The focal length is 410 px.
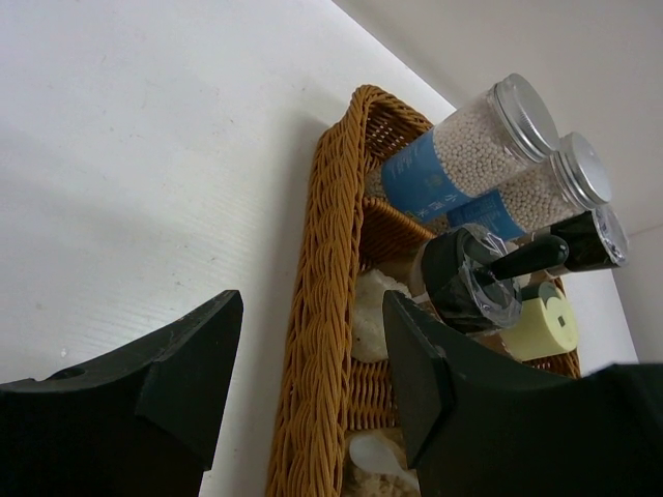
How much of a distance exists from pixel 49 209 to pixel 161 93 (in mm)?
114

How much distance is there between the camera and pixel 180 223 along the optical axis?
24.8cm

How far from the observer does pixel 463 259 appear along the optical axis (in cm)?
20.7

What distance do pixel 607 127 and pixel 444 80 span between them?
260 millimetres

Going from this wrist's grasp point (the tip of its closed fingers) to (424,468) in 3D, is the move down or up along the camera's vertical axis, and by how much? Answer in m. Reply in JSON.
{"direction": "down", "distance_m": 0.032}

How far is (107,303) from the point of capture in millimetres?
207

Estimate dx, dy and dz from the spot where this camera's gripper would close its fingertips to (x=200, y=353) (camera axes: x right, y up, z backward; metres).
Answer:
(-0.027, -0.009, 0.046)

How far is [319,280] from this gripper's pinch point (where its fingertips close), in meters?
0.108

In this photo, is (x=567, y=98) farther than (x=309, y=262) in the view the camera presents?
Yes

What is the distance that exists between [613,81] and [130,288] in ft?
2.072

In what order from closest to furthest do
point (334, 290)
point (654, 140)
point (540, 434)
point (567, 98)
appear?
point (540, 434) < point (334, 290) < point (567, 98) < point (654, 140)

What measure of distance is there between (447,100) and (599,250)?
35.3 cm

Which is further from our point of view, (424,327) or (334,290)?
(334,290)

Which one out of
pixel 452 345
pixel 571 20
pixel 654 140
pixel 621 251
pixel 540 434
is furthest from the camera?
pixel 654 140

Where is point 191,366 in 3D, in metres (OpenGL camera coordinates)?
(-0.032, -0.027, -0.096)

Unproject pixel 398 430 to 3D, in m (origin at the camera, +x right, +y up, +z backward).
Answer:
(0.045, -0.107, -0.245)

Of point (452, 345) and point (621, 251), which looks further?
point (621, 251)

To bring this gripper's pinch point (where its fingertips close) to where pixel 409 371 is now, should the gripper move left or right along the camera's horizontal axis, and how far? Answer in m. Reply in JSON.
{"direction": "right", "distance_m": 0.027}

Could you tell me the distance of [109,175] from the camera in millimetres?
231

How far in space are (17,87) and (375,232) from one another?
23.2 cm

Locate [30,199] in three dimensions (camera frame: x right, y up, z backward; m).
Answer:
(-0.148, 0.028, -0.202)

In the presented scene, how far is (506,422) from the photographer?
5.0 centimetres

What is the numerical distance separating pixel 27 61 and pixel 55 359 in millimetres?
168

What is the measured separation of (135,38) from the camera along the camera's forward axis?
27.6 centimetres

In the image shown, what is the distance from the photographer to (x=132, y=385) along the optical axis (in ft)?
0.223

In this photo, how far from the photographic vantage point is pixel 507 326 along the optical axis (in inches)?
8.44

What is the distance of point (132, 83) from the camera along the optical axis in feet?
0.859
